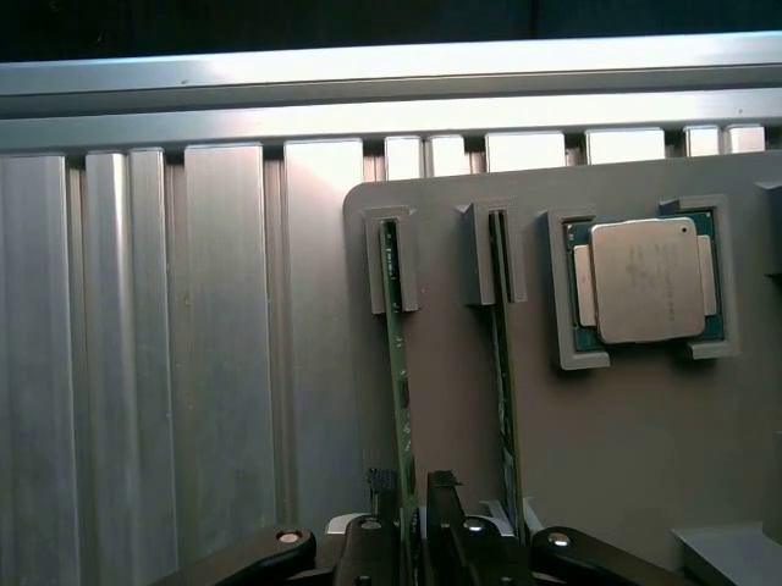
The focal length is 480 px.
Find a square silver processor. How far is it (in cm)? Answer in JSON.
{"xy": [644, 259], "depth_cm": 16.7}
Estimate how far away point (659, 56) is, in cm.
19.1
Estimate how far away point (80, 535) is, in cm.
18.9
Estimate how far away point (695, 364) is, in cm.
18.1
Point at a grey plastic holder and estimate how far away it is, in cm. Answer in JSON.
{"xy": [403, 214], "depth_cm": 16.1}
